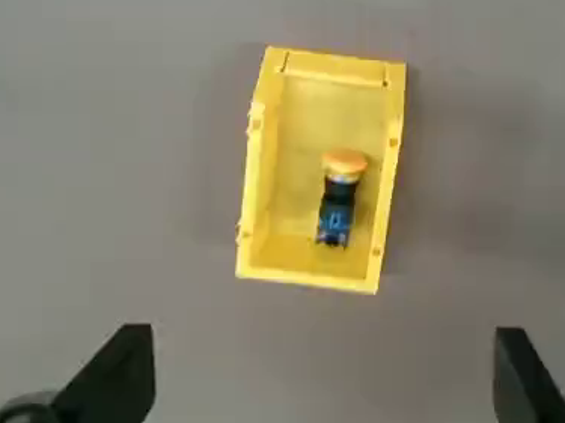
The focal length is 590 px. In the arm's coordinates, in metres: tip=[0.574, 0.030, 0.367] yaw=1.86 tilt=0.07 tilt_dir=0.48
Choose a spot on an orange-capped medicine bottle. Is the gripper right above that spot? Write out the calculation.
Orange-capped medicine bottle: pixel (336, 197)
Where the gripper would land: (350, 126)
Error right in the image ≈ -0.012 m
Error up in the image ≈ -0.057 m
Image right, in the arm's axes = (cos(yaw), sin(yaw)) = (cos(1.86), sin(1.86)) = (-0.285, 0.958)
Image up, in the arm's axes = (-sin(yaw), cos(yaw)) = (-0.958, -0.285)
Move = error right × image right + error up × image up = -0.012 × (-0.285, 0.958) + (-0.057) × (-0.958, -0.285) = (0.058, 0.005) m
New position = tip + move = (0.574, 0.030) + (0.058, 0.005) = (0.632, 0.035) m
Distance to move = √(0.058² + 0.005²) = 0.058 m
Lined up (within 0.02 m)? 0.058 ≥ 0.02, so no
